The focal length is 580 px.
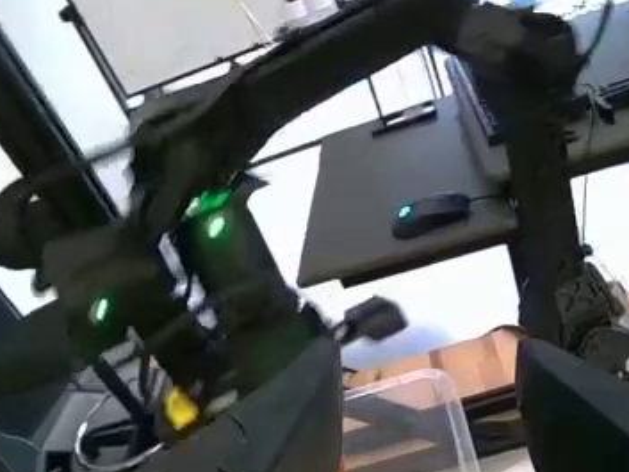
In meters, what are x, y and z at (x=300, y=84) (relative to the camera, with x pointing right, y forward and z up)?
(-0.007, 0.365, 0.093)

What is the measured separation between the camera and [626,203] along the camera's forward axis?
2201mm

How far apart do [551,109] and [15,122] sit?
375mm

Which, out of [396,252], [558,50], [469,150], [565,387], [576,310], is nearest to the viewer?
[565,387]

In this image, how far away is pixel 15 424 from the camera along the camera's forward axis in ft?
7.77

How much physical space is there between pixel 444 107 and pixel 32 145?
3.324 ft

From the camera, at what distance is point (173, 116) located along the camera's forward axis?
0.35 meters

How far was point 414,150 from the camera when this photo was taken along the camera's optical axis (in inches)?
45.47

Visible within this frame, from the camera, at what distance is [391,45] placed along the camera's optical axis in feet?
1.23

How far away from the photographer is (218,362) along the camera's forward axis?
1.246 ft

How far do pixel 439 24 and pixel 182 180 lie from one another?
193 mm

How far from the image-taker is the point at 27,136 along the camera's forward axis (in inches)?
16.46

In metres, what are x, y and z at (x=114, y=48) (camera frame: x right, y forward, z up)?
(-0.994, 3.091, 0.943)

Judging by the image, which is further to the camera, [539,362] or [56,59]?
[56,59]

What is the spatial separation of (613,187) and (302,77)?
2337 mm

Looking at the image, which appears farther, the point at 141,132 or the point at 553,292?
the point at 553,292

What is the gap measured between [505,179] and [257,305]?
53.4cm

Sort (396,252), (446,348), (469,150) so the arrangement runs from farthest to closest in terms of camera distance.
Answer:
(469,150), (396,252), (446,348)

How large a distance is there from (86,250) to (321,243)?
0.63m

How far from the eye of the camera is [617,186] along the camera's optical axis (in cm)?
232.2

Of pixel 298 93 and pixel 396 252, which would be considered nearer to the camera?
pixel 298 93

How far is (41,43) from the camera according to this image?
9.994 feet

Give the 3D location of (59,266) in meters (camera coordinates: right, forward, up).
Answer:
(-0.154, 0.371, -0.019)
